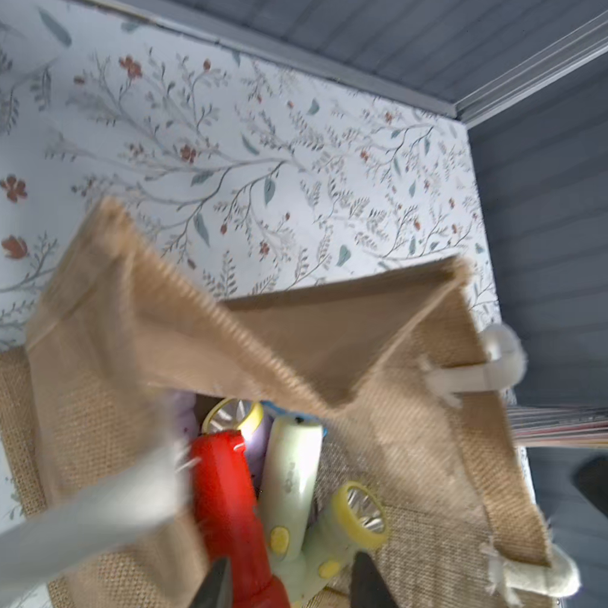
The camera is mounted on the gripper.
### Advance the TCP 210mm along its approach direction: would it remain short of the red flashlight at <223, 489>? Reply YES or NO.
NO

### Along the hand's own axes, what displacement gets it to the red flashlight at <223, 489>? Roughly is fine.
left by 34mm, then down by 71mm, then forward by 95mm

